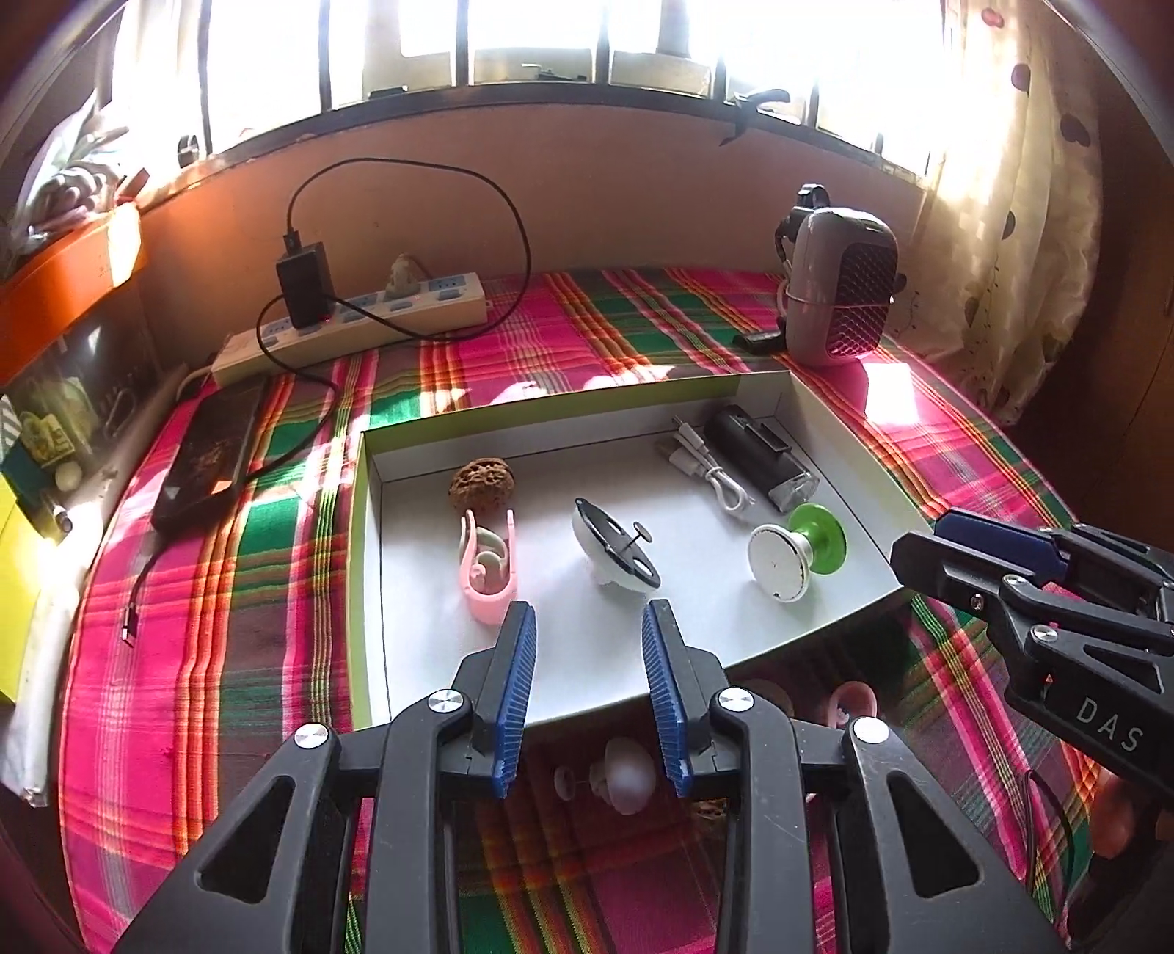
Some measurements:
From this view, does the walnut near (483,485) appear narrower than 0.071 meters? -> Yes.
On screen, must the walnut move down or up to reach the power strip? -> Up.
Depth from the camera, the walnut as reference: is the power strip farther or closer? -> Farther.
